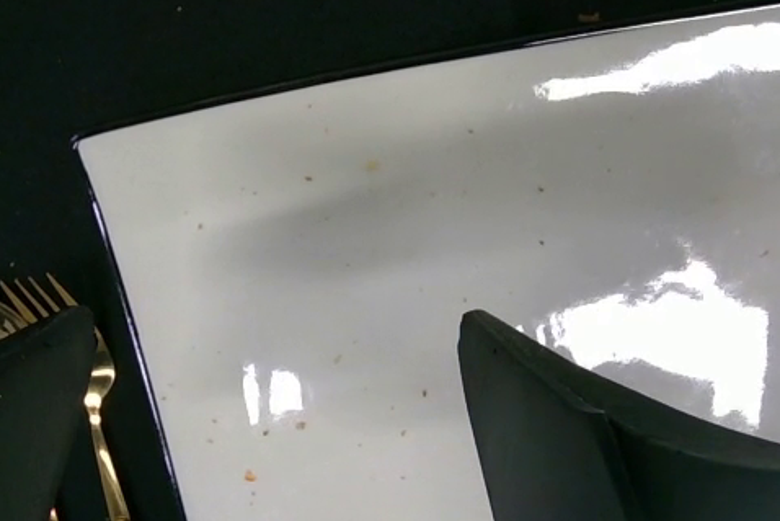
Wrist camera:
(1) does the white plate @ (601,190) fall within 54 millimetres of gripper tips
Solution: no
